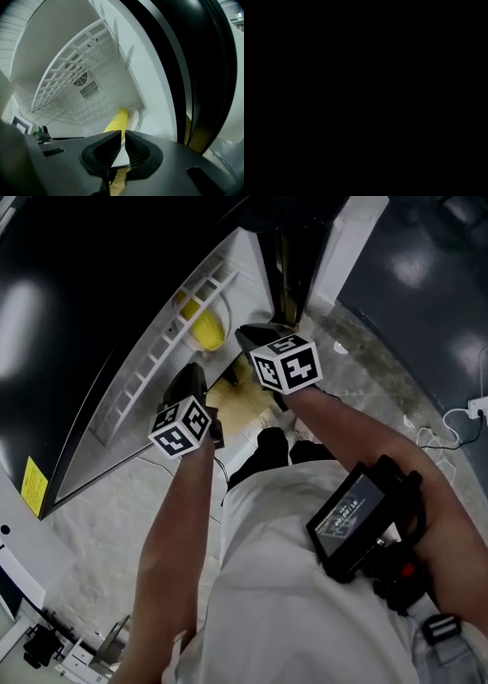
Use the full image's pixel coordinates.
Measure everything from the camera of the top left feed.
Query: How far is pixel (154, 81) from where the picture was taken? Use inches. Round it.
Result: Around 3 in.
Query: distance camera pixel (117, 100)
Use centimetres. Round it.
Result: Close to 29 cm.
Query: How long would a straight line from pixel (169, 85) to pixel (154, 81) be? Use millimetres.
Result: That's roughly 18 mm.
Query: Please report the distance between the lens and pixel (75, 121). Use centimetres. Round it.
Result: Approximately 31 cm.
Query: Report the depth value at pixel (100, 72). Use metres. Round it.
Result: I'd estimate 0.25 m.
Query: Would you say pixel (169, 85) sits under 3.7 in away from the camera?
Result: Yes.
